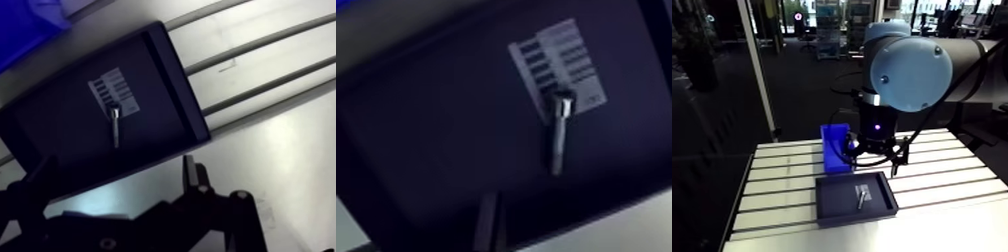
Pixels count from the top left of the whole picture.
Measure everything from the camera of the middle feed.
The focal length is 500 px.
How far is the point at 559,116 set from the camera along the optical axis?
25.4cm

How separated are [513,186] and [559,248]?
0.052 meters

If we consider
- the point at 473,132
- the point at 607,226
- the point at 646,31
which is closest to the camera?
the point at 646,31

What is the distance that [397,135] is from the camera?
273mm

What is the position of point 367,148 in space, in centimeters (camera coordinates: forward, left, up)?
(27.7, 7.8, -1.3)

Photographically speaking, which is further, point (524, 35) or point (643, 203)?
point (643, 203)

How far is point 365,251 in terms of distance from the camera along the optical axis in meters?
0.324

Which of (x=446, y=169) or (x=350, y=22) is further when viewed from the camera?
(x=446, y=169)

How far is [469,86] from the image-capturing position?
0.852 ft

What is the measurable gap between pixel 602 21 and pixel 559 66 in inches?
1.27

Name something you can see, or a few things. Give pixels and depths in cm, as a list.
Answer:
- white printed label (557, 60): 25.2 cm

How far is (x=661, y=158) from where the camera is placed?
0.904 feet

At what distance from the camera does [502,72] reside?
256 millimetres

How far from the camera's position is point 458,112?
266 millimetres

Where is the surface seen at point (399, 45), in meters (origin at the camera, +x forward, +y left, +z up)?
(0.245, 0.053, 0.040)

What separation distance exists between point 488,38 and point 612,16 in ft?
0.207

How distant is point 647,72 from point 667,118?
0.030 metres

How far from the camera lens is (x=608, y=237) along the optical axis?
29.7 cm
